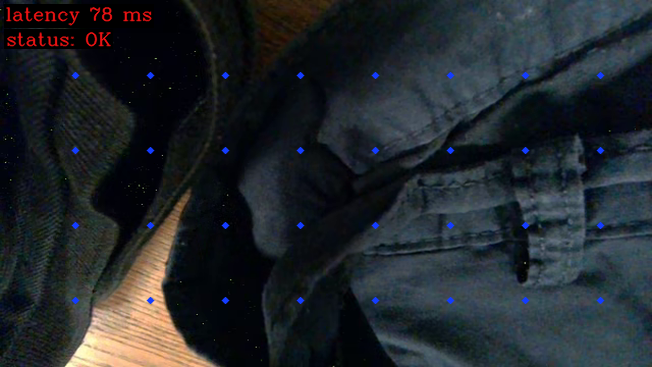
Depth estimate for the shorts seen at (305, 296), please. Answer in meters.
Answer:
0.076 m
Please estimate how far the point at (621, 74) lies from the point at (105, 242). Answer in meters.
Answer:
0.142 m
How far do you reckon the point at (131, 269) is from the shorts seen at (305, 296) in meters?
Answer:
0.062 m
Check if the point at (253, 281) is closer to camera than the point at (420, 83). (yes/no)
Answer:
no
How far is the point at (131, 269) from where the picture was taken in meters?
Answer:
0.102 m
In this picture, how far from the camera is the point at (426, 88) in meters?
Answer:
0.078 m
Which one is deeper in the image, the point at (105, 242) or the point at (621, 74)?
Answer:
the point at (105, 242)
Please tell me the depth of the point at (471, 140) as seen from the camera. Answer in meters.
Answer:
0.083 m
